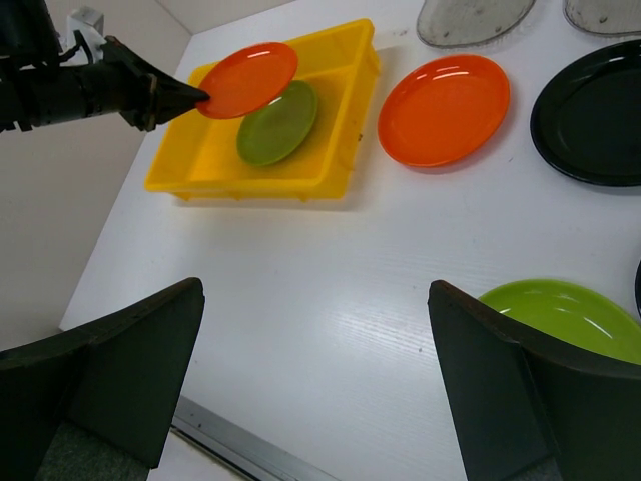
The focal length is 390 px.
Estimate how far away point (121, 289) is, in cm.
66.9
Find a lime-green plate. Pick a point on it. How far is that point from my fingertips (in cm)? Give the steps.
Where the fingertips would meet: pixel (314, 288), depth ≈ 14.9 cm
Lime-green plate: pixel (272, 132), depth ≈ 59.4 cm
Ahead = object depth − fingertip depth = 59.4 − 14.9 = 44.5 cm
Right of the fingertips ≈ -8.0 cm
Down from the fingertips ≈ -17.8 cm
Total distance = √(ahead² + right² + down²) = √(44.5² + (-8.0)² + (-17.8)²) = 48.6 cm
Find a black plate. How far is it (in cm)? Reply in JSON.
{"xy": [586, 114], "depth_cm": 36.6}
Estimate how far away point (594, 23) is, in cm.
40.0
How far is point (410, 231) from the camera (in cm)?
42.4
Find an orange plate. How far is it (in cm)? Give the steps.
Pixel: (448, 105)
Opposite edges: (386, 149), (503, 71)
Span in pixels = √((503 − 386)² + (149 − 71)²) = 141 px
Real span ≈ 14.9 cm
Distance = focal length × real span / span in pixels = 390 × 14.9 / 141 = 41.2 cm
